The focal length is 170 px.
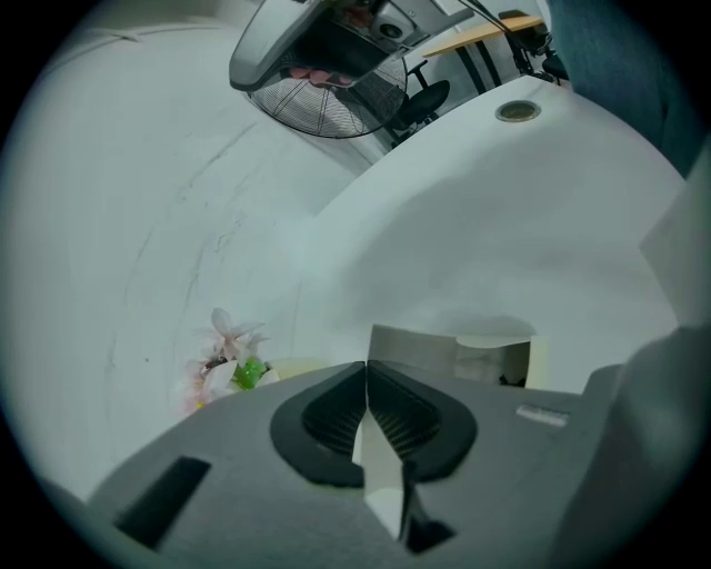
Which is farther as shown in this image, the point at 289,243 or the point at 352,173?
the point at 352,173

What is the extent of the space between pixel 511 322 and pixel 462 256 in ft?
0.25

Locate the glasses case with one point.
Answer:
(413, 351)

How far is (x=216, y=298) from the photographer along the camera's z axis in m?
0.24

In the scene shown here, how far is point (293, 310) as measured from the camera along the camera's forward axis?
341 mm

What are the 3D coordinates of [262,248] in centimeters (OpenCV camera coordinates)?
(-20.7, -7.4, 33.0)

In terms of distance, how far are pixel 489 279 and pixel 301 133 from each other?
32.71 inches

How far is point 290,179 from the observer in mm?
442

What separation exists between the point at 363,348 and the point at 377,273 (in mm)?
95

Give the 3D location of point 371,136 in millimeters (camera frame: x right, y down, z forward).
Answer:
(115, -1304, 1207)

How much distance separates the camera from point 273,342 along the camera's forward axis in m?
0.29

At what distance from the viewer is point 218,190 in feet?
0.91

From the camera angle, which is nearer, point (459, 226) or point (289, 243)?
point (459, 226)

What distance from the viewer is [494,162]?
0.14 m

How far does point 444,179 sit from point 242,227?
1.245 feet

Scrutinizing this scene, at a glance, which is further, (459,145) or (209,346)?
(209,346)

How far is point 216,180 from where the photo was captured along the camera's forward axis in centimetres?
27.5

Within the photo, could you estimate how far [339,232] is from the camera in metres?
0.32
